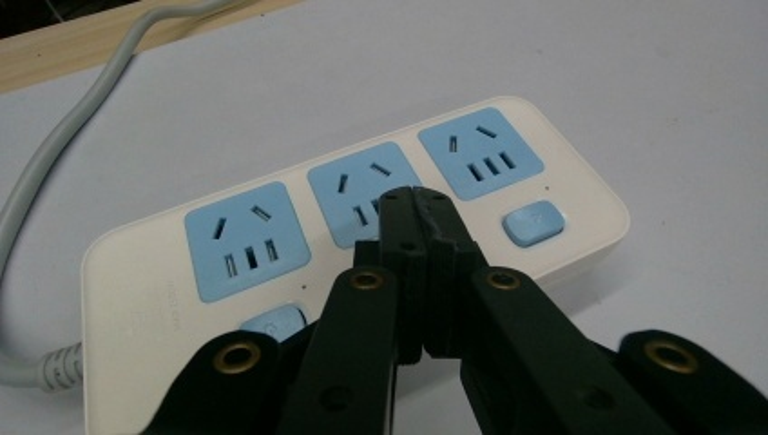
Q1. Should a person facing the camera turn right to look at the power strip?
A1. Yes

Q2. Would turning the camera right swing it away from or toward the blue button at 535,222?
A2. Toward

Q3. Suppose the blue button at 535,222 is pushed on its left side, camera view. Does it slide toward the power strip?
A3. No

